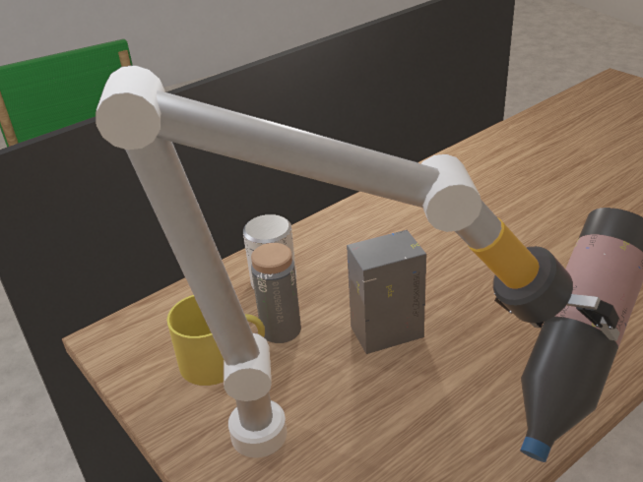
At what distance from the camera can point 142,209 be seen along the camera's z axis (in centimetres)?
142.6

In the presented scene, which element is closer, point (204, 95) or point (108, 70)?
point (204, 95)

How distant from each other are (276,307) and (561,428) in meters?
0.397

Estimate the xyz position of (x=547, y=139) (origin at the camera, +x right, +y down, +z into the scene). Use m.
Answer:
(0.468, -0.211, 1.469)

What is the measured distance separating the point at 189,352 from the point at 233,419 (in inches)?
4.57

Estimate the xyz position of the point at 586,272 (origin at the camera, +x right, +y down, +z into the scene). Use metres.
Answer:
(0.313, 0.038, 0.840)

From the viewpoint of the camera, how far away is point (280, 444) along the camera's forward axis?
0.869 metres

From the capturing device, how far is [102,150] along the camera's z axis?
1.316m

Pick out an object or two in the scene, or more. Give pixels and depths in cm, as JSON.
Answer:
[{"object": "jar", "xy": [276, 292], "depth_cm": 96.3}, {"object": "bottle", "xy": [574, 339], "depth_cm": 80.5}, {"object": "box", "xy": [387, 290], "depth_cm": 94.3}]

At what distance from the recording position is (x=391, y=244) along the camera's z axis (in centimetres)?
95.1

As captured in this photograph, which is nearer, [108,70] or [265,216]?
[265,216]

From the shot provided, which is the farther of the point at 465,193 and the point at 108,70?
the point at 108,70

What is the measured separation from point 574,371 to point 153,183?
49.9 cm

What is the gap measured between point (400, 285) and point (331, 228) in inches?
13.06

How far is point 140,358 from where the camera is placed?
102.0 cm

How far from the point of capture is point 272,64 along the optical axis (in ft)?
4.844

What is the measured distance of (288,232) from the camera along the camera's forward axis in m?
1.066

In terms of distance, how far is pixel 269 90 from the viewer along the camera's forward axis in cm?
150.1
